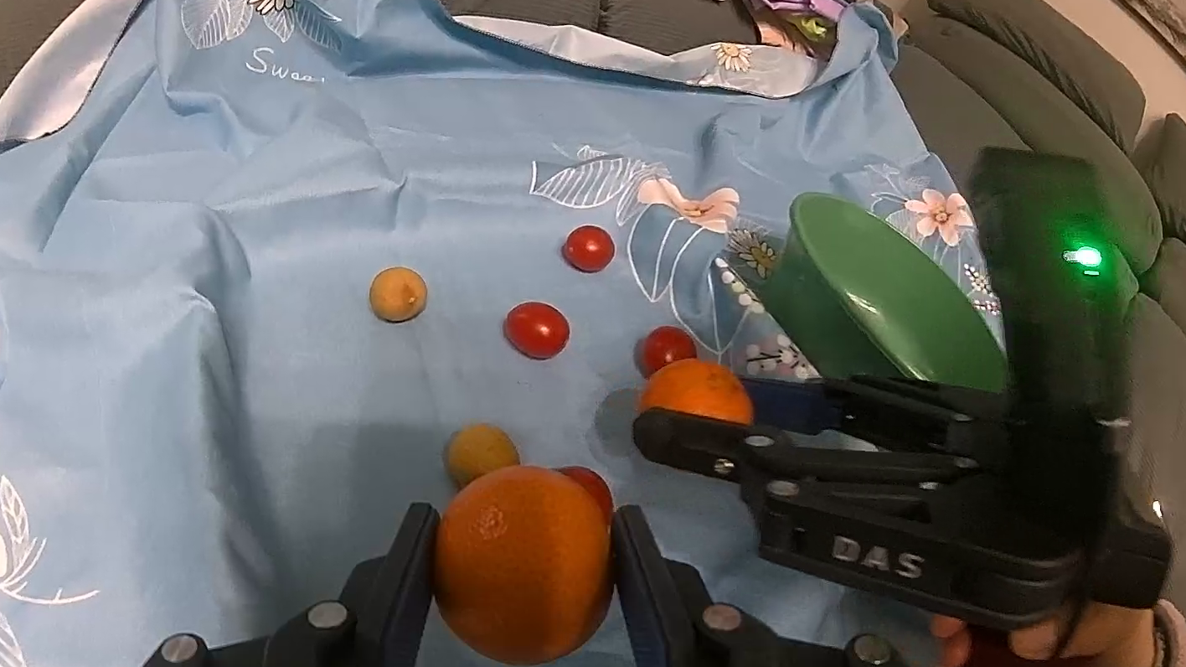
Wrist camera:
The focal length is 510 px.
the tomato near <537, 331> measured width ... 0.030 meters
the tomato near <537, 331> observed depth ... 0.236 meters
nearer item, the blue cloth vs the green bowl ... The blue cloth
